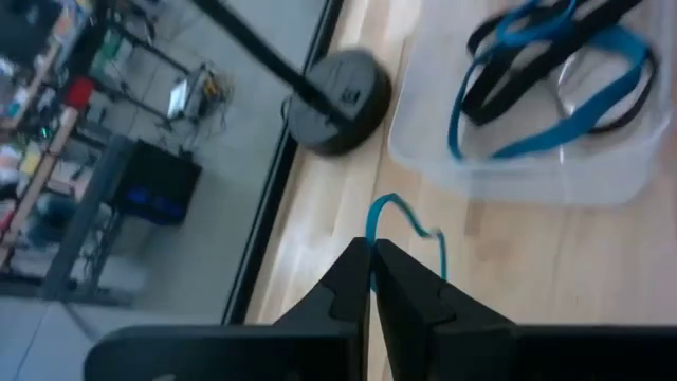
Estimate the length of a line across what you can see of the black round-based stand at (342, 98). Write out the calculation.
Physical size ≈ 11.7 cm
Endpoints: (299, 142), (378, 63)
Apparent size = √((378 - 299)² + (142 - 63)²) = 112 px
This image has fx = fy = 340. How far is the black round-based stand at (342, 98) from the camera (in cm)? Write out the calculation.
Distance from the camera = focal length × physical size / apparent size = 340 × 11.7 / 112 = 35.5 cm
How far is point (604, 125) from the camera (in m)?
0.208
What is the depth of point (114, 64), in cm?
344.3
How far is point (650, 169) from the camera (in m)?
0.198
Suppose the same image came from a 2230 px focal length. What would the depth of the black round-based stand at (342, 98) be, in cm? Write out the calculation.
Distance from the camera = focal length × physical size / apparent size = 2230 × 11.7 / 112 = 233.0 cm
